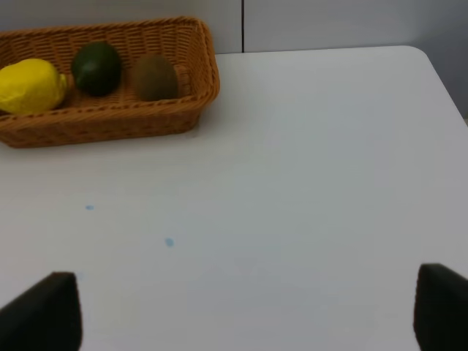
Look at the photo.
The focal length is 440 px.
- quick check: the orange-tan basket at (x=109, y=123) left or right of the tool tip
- Confirmed: left.
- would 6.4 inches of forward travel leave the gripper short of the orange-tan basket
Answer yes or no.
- Yes
